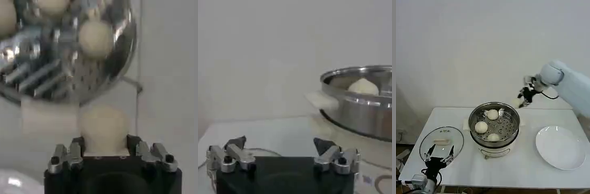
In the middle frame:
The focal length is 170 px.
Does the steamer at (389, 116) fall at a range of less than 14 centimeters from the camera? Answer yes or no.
no
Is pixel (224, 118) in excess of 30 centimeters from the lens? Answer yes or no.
yes
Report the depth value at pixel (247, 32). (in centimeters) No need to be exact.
Along the camera's viewing axis, pixel (247, 32) is 61 centimeters out.
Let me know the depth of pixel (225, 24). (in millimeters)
The z-distance from the camera to pixel (225, 24) is 597 millimeters.
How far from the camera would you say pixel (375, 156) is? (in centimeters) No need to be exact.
Measured from the camera, pixel (375, 156) is 32 centimeters away.
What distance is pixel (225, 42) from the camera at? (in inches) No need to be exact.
Looking through the camera, pixel (225, 42) is about 24 inches away.
